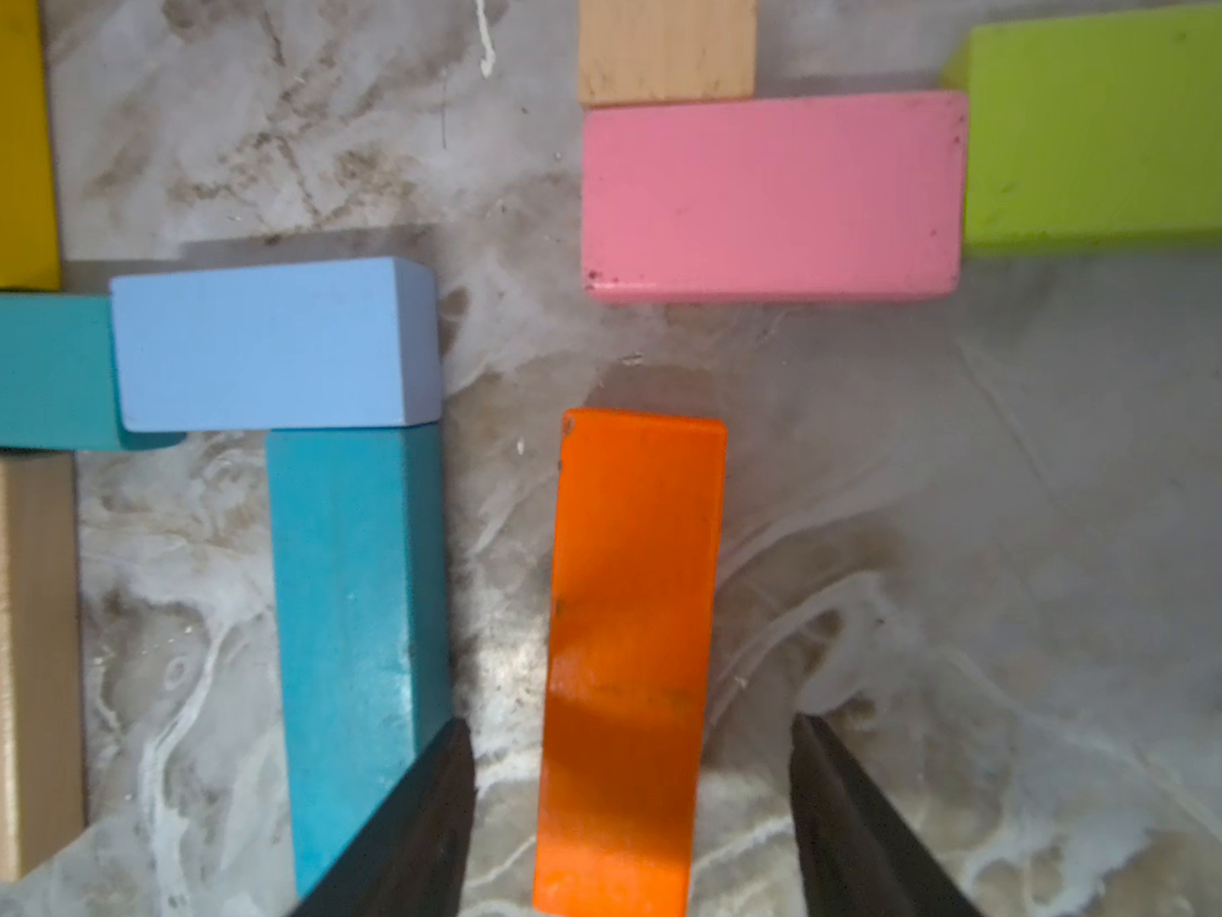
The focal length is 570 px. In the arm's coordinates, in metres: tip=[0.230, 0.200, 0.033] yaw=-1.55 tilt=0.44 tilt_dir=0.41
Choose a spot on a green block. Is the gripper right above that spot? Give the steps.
Green block: pixel (1196, 119)
Spot straight below the gripper: (645, 726)
Error right in the picture ≈ 0.081 m
Error up in the picture ≈ 0.094 m
Picture right, in the arm's axes = (cos(yaw), sin(yaw)) = (cos(-1.55), sin(-1.55)) = (0.021, -1.000)
Picture up, in the arm's axes = (-sin(yaw), cos(yaw)) = (1.000, 0.021)
Move = error right * picture right + error up * picture up = 0.081 * (0.021, -1.000) + 0.094 * (1.000, 0.021) = (0.096, -0.079) m
Target = tip + move = (0.230, 0.200) + (0.096, -0.079) = (0.326, 0.121) m
Length of the move = sqrt(0.096^2 + (-0.079)^2) = 0.124 m
Lined up (within 0.02 m)? 0.124 >= 0.02, so no
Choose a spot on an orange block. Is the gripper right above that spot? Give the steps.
Orange block: pixel (631, 623)
Spot straight below the gripper: (645, 726)
Error right in the picture ≈ -0.003 m
Error up in the picture ≈ 0.018 m
Picture right, in the arm's axes = (cos(yaw), sin(yaw)) = (cos(-1.55), sin(-1.55)) = (0.021, -1.000)
Picture up, in the arm's axes = (-sin(yaw), cos(yaw)) = (1.000, 0.021)
Move = error right * picture right + error up * picture up = -0.003 * (0.021, -1.000) + 0.018 * (1.000, 0.021) = (0.018, 0.003) m
Target = tip + move = (0.230, 0.200) + (0.018, 0.003) = (0.248, 0.203) m
Length of the move = sqrt(0.018^2 + 0.003^2) = 0.018 m
Lined up (within 0.02 m)? 0.018 < 0.02, so yes
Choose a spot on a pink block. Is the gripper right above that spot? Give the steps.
Pink block: pixel (770, 199)
Spot straight below the gripper: (645, 726)
Error right in the picture ≈ 0.020 m
Error up in the picture ≈ 0.085 m
Picture right, in the arm's axes = (cos(yaw), sin(yaw)) = (cos(-1.55), sin(-1.55)) = (0.021, -1.000)
Picture up, in the arm's axes = (-sin(yaw), cos(yaw)) = (1.000, 0.021)
Move = error right * picture right + error up * picture up = 0.020 * (0.021, -1.000) + 0.085 * (1.000, 0.021) = (0.085, -0.018) m
Target = tip + move = (0.230, 0.200) + (0.085, -0.018) = (0.315, 0.182) m
Length of the move = sqrt(0.085^2 + (-0.018)^2) = 0.087 m
Lined up (within 0.02 m)? 0.087 >= 0.02, so no
